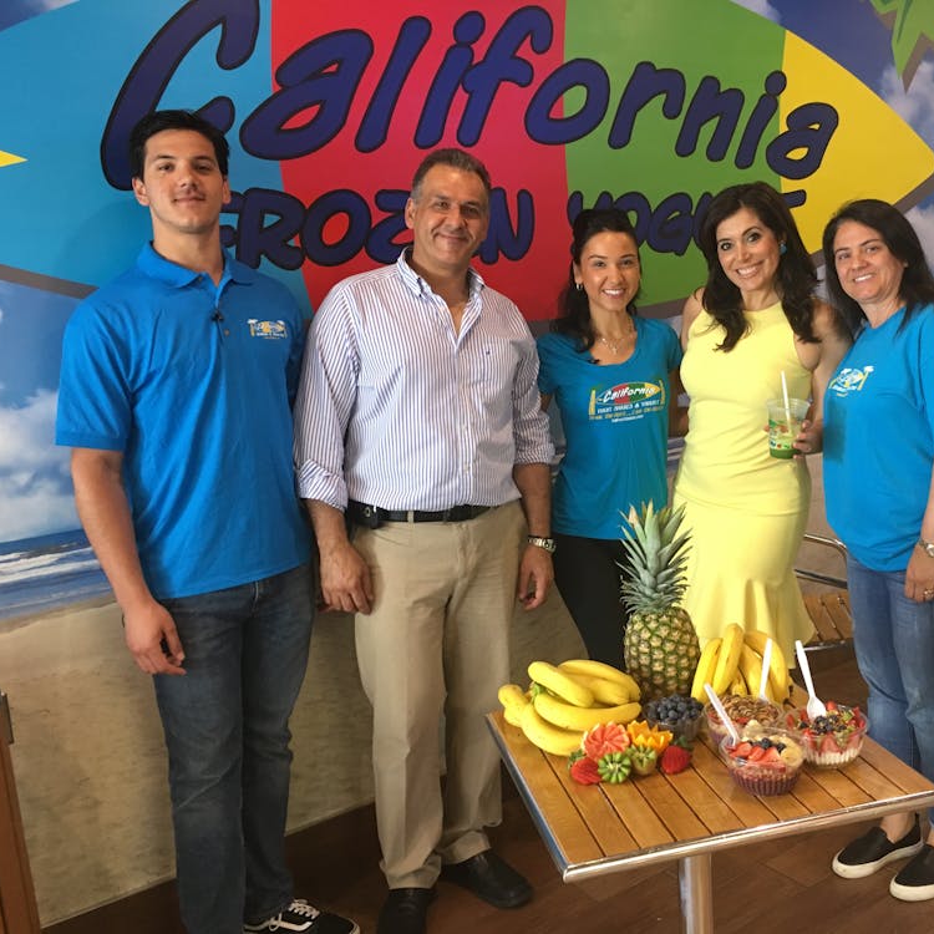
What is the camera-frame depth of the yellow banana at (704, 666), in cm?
195.3
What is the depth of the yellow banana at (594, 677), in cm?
197.1
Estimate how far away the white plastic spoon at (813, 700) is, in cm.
180.6
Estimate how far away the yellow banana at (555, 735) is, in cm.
180.7
